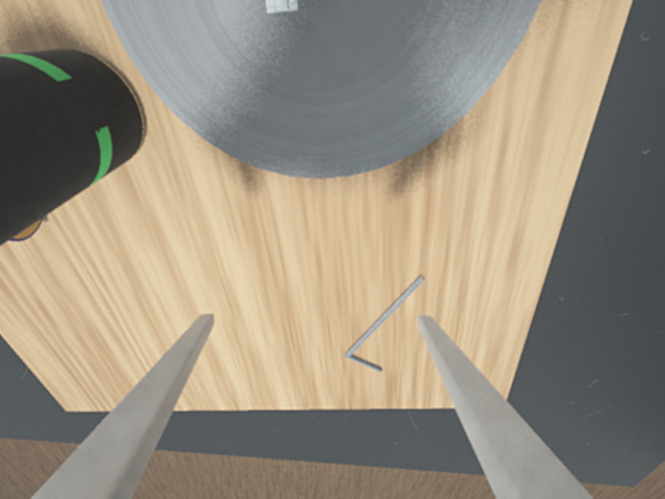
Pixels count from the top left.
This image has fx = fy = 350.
Question: Fingertips to the hex key at x=378, y=324: how far, in millimetres? Digits only.
Answer: 129

Question: you're the gripper. is point x=171, y=272 less than 230mm from your fingertips? (Y/N)
Answer: Y

Question: What's the range from the camera to point x=354, y=199, in millimetres? Digits only.
Answer: 187

Question: Where does point x=354, y=199 sit laterally compared with the fingertips, in millimetres? Digits only. Use signs: + is right.
Answer: 20

